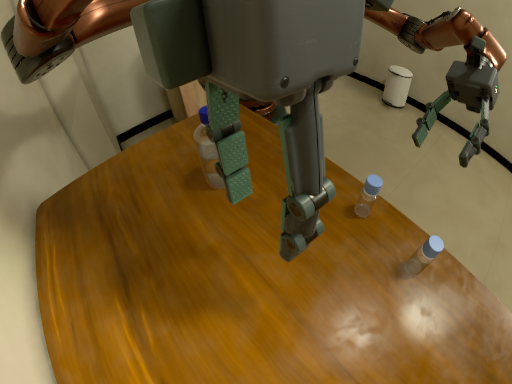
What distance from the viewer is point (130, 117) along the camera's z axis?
5.952 feet

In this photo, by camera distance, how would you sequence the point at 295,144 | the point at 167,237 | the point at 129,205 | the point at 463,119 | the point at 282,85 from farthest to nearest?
the point at 463,119 > the point at 129,205 > the point at 167,237 > the point at 295,144 > the point at 282,85

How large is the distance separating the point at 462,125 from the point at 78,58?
3.07 m

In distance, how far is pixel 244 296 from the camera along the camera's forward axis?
0.28 meters

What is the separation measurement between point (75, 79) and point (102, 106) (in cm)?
84.4

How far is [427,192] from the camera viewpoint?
1262 mm

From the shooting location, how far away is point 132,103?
175.2cm

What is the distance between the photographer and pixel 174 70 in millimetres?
76

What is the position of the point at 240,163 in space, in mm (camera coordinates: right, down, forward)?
(-13, -25, 205)

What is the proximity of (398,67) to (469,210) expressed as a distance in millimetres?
1421

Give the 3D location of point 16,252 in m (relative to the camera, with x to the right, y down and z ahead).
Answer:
(-0.451, 0.114, 0.279)

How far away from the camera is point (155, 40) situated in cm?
6.5

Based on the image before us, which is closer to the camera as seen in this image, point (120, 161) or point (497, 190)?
point (120, 161)

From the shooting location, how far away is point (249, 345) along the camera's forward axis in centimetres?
24.2

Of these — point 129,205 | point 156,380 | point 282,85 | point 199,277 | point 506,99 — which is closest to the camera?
point 282,85

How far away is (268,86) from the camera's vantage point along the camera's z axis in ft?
0.23

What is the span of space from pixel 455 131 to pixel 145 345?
264.8 centimetres

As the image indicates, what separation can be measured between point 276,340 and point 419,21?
0.86 m

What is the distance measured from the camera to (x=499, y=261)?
86.0 centimetres

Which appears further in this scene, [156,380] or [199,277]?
[199,277]

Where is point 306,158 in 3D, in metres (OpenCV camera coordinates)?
(0.024, -0.016, 0.110)

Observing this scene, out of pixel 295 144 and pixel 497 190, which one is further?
pixel 497 190

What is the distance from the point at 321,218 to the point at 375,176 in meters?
0.10
